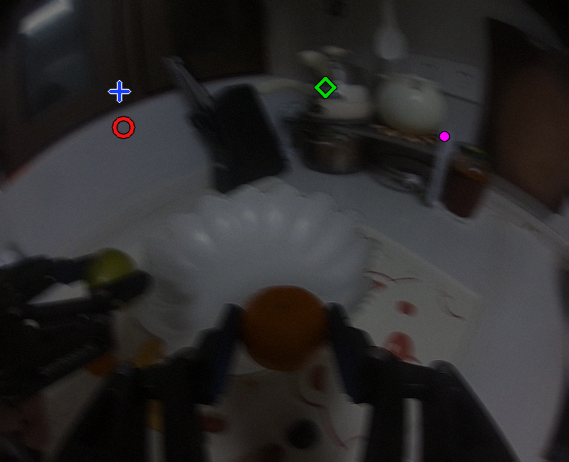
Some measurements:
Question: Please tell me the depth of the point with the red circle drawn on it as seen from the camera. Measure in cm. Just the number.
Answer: 35.3

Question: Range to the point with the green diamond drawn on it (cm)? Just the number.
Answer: 44.3

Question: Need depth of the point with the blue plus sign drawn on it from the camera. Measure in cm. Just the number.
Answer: 34.8

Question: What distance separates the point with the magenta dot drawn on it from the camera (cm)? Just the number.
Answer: 30.9

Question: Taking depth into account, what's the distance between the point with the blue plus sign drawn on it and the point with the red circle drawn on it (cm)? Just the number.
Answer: 11.3

